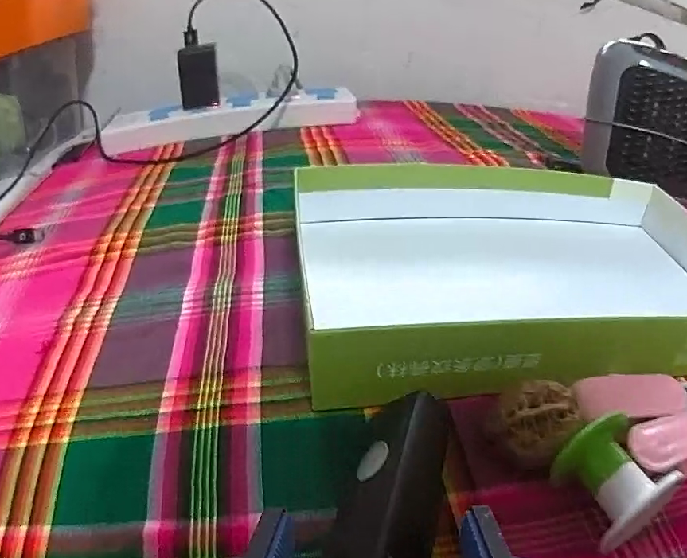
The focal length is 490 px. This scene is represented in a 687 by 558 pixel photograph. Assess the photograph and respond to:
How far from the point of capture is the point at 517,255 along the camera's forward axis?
25.6 cm

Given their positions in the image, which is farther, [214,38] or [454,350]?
[214,38]

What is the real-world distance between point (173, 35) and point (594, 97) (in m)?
0.497

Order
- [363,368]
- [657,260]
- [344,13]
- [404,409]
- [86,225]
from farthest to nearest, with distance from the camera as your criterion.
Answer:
[344,13] → [86,225] → [657,260] → [363,368] → [404,409]

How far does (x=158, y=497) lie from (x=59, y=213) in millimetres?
275

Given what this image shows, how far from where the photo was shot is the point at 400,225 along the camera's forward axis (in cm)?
27.9

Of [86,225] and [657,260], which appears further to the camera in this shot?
[86,225]

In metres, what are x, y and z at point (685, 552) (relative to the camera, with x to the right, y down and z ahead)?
(0.112, 0.082, 0.112)

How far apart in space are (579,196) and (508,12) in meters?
0.415

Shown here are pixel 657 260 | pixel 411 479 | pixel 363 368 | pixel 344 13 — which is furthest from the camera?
pixel 344 13

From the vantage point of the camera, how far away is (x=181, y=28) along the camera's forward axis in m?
0.554

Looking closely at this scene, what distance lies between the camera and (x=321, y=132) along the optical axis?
0.450 meters

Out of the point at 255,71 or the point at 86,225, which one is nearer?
the point at 86,225

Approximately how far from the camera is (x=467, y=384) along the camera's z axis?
0.545ft

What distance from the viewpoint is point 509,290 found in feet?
0.751

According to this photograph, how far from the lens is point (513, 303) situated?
22.0 cm

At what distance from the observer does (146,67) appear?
576mm

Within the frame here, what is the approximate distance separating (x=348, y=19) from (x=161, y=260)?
459 mm

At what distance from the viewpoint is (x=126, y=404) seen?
0.559 feet

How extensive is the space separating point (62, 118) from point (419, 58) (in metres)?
0.450

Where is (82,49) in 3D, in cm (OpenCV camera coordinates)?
(-34.8, -33.1, 54.8)

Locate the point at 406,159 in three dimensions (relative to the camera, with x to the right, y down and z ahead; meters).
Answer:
(0.048, -0.097, 0.383)

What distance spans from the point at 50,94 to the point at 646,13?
0.779m
